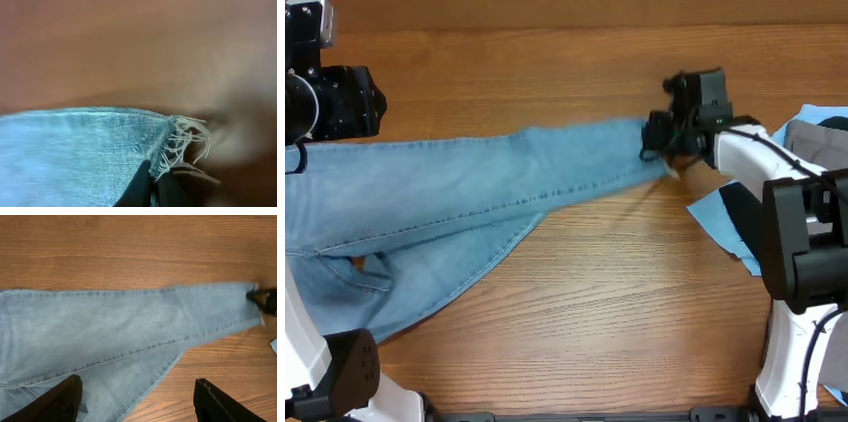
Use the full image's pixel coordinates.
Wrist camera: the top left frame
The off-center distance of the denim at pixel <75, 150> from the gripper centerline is 6.0cm left.
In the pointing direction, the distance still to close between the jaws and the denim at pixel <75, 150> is 4.2cm.
